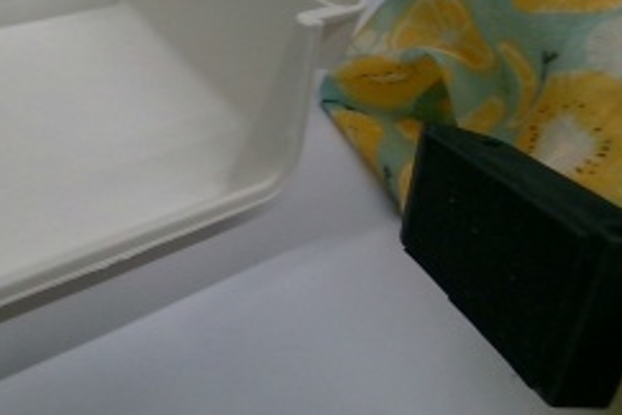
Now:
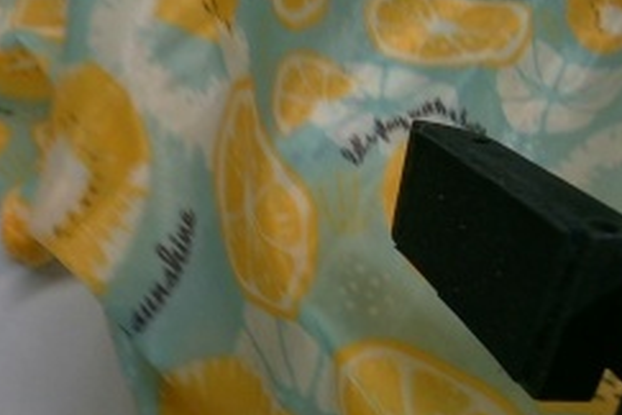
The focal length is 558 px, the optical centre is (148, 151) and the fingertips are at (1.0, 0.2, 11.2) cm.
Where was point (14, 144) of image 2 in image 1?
[388, 133]
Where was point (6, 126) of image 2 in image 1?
[374, 121]
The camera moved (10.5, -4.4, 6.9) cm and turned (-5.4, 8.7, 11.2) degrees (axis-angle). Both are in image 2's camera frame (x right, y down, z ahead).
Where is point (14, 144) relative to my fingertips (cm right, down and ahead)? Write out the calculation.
Match in image 1: (388, 133)
Lens distortion: small
Corrected for the turn = (388, 133) rotated by (5.4, -8.7, -11.2) degrees = (283, 46)
Parallax in x = 283 − 14 = 269 px
Pixels from centre = 283 − 148 = 135 px
Depth = (focal length × move right − pixels from centre × move ahead) / parallax = (558 × 10.5 − 135 × 6.9) / 269 = (5859 − 931.5) / 269 = 4927.5 / 269 = 18.3 cm
Right of the camera = (x − centre x) × depth / focal length = (14 − 148) × 18.3 / 558 = -4.4 cm
Down from the camera = (y − centre y) × depth / focal length = (144 − 151) × 18.3 / 558 = -0.2 cm
Offset = (right, down, depth) − fingertips = (-4.4, -0.2, 18.3) − (1.0, 0.2, 11.2) = (-5.4, -0.4, 7.1) cm
Would the fingertips close on that exact spot? no
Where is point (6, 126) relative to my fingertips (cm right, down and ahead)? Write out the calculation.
Match in image 1: (374, 121)
Lens distortion: small
Corrected for the turn = (374, 121) rotated by (5.4, -8.7, -11.2) degrees = (268, 37)
Parallax in x = 268 − 6 = 262 px
Pixels from centre = 268 − 148 = 120 px
Depth = (focal length × move right − pixels from centre × move ahead) / parallax = (558 × 10.5 − 120 × 6.9) / 262 = (5859 − 828) / 262 = 5031 / 262 = 19.2 cm
Right of the camera = (x − centre x) × depth / focal length = (6 − 148) × 19.2 / 558 = -4.9 cm
Down from the camera = (y − centre y) × depth / focal length = (126 − 151) × 19.2 / 558 = -0.9 cm
Offset = (right, down, depth) − fingertips = (-4.9, -0.9, 19.2) − (1.0, 0.2, 11.2) = (-5.9, -1.1, 8.0) cm
Would the fingertips close on that exact spot? no
